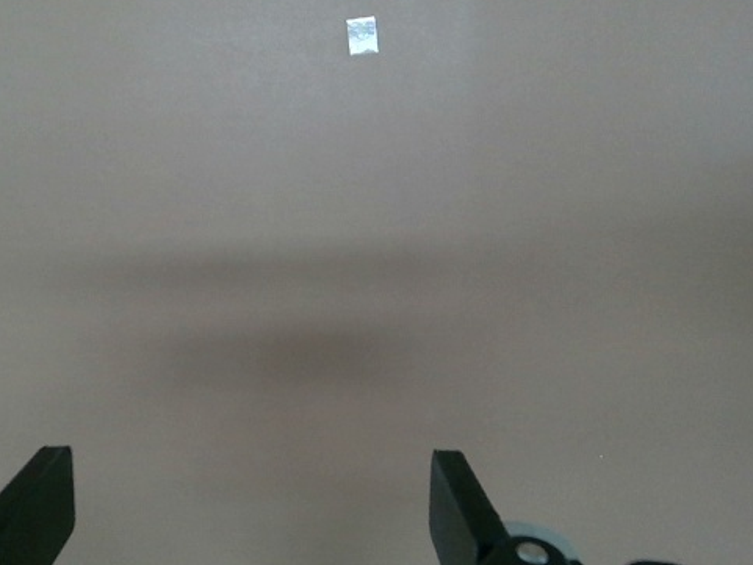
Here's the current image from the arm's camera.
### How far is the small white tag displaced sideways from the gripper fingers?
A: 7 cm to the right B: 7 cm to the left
A: 7 cm to the right

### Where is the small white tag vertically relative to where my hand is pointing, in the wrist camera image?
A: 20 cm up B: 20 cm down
A: 20 cm up

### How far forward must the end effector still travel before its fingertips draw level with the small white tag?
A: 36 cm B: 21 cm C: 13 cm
A: 36 cm

